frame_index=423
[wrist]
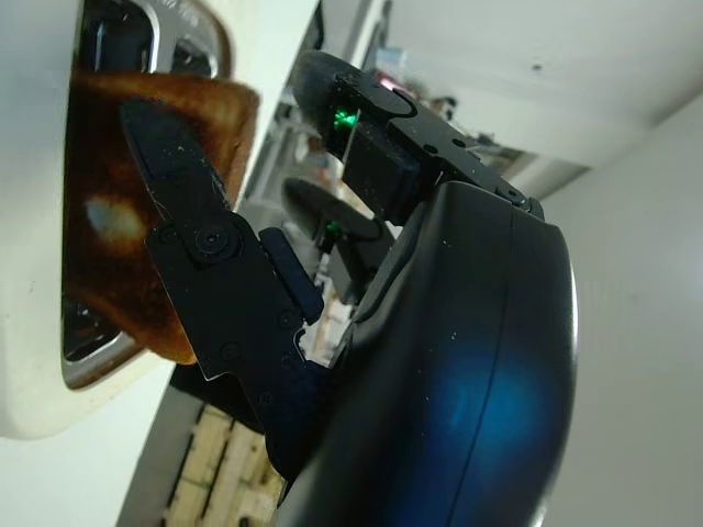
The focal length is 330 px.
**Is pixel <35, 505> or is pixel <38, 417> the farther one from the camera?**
pixel <35, 505>

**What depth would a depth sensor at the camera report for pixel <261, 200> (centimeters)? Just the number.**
296.5

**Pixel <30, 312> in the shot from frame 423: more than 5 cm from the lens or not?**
Yes

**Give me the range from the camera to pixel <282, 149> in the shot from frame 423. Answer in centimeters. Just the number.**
304.9

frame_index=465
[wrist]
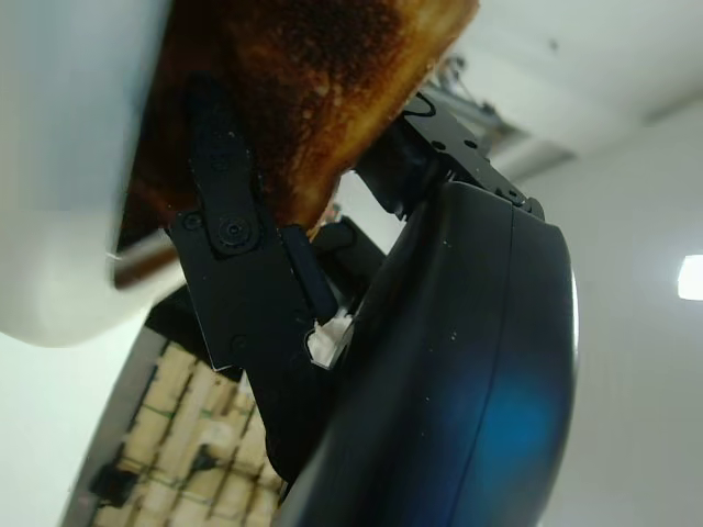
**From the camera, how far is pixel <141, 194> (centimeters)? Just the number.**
9.9

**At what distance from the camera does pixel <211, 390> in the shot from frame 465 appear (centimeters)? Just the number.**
295.7

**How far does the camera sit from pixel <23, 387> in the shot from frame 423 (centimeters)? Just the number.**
9.3

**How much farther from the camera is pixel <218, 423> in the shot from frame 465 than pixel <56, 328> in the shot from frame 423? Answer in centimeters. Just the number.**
276.2

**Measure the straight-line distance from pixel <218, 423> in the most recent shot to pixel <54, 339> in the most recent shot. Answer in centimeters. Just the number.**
327.7

